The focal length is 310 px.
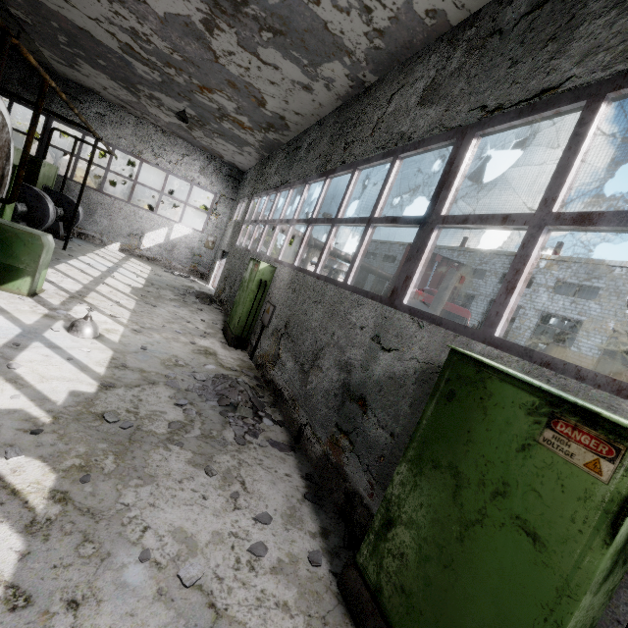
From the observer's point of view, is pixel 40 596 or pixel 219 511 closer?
pixel 40 596

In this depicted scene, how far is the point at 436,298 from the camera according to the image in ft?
35.0

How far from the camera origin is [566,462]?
5.90 feet

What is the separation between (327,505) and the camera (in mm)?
3959

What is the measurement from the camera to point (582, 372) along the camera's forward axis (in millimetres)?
2270

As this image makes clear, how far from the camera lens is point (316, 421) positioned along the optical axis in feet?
16.0

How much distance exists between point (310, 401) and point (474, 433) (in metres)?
3.20

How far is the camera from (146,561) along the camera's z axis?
8.24 ft

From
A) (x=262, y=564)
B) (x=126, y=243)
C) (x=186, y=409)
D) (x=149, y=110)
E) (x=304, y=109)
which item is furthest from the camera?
(x=126, y=243)

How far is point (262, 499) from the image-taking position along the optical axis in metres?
3.63

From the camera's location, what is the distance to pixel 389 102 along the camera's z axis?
5.84 meters

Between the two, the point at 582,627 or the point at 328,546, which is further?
the point at 328,546

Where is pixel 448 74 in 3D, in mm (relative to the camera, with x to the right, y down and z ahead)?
(1952, -3471, 4543)

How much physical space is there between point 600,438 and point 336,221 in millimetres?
5455

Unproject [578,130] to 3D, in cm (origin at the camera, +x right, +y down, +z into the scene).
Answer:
(235, -162, 279)

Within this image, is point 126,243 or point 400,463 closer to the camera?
point 400,463

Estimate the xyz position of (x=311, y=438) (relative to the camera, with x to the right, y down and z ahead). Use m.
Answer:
(-0.04, 1.92, 4.86)

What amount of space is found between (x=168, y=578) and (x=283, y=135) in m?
12.2

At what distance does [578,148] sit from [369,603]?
4257 mm

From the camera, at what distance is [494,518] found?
203 cm

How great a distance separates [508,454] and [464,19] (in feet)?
19.3

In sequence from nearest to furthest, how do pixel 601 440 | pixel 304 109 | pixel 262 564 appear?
1. pixel 601 440
2. pixel 262 564
3. pixel 304 109

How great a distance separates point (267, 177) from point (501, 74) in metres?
10.5
